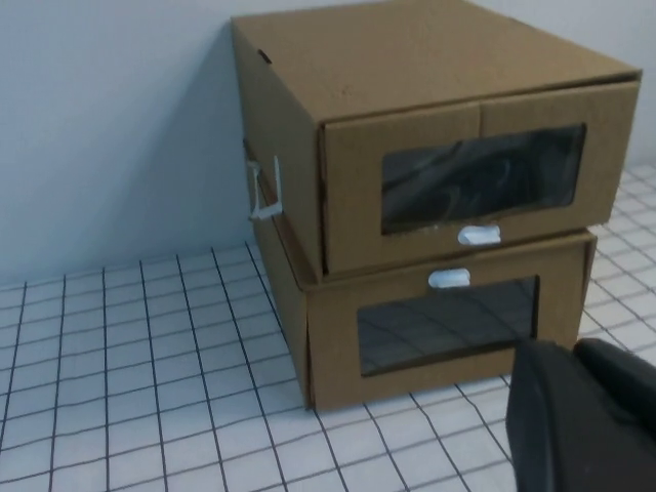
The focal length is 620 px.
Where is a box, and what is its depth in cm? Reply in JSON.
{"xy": [432, 128], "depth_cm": 44.6}
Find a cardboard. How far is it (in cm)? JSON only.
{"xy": [318, 313], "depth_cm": 51.4}
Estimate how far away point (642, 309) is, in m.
0.67
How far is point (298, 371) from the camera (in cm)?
57.6
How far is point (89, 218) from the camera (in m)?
0.76
